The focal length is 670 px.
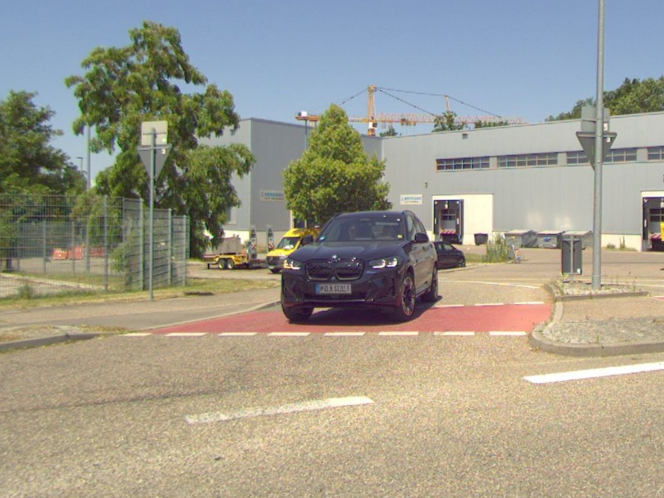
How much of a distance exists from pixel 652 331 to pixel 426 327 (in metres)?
2.69

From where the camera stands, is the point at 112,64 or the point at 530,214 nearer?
the point at 112,64

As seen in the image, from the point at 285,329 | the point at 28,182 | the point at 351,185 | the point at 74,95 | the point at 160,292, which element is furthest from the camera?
the point at 351,185

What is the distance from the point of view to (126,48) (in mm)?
25459

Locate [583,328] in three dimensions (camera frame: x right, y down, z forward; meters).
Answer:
(2.82, 0.86, 7.32)

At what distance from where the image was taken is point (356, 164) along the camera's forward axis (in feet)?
124

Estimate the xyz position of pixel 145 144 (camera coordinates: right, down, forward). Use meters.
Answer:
(-3.56, -1.96, 13.53)

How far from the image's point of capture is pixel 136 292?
44.5ft

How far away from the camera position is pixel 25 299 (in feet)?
40.8

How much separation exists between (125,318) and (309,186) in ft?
92.7

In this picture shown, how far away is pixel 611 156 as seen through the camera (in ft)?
184

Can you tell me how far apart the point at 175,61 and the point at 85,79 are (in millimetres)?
3125

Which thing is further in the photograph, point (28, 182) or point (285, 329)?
point (28, 182)

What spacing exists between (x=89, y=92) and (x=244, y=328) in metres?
18.6

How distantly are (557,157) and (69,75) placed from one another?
46168mm

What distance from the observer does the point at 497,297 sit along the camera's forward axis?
37.5 feet

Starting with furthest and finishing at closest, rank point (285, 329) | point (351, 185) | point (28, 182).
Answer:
point (351, 185) → point (28, 182) → point (285, 329)

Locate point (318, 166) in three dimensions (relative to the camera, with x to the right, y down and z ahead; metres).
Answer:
(-0.70, -4.41, 37.85)

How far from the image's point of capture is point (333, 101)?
4010 cm

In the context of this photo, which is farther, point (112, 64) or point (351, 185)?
point (351, 185)

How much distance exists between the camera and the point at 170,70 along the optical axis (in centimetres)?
2706

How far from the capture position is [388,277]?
379 inches

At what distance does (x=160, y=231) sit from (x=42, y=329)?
13832 mm
